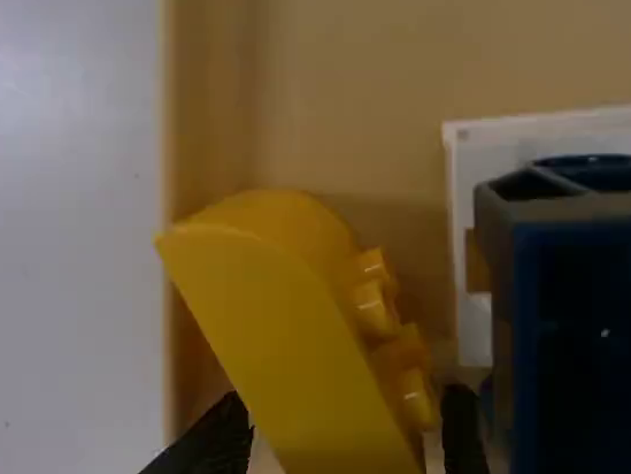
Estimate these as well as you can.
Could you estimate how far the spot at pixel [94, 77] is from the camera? roughly 9.3 centimeters
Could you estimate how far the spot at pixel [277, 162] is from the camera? roughly 8.8 centimeters
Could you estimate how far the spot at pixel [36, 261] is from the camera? roughly 10.5 centimeters
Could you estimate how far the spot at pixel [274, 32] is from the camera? roughly 8.3 centimeters
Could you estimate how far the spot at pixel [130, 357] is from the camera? roughly 10.8 centimeters
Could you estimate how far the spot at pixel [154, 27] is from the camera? roughly 8.9 centimeters
